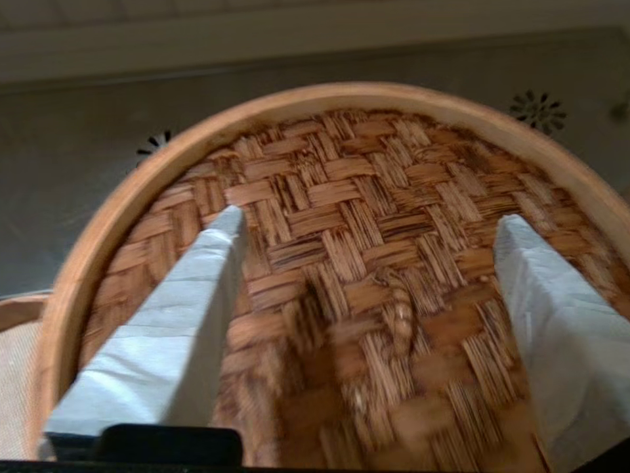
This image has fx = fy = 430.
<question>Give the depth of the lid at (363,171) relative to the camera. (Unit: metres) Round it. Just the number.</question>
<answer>0.22</answer>
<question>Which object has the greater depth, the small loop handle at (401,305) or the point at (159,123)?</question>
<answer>point at (159,123)</answer>
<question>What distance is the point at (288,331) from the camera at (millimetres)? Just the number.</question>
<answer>174</answer>
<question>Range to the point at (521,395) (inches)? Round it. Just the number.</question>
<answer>6</answer>
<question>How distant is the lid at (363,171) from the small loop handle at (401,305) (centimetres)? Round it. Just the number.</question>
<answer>8</answer>
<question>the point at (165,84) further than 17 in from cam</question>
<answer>Yes.</answer>
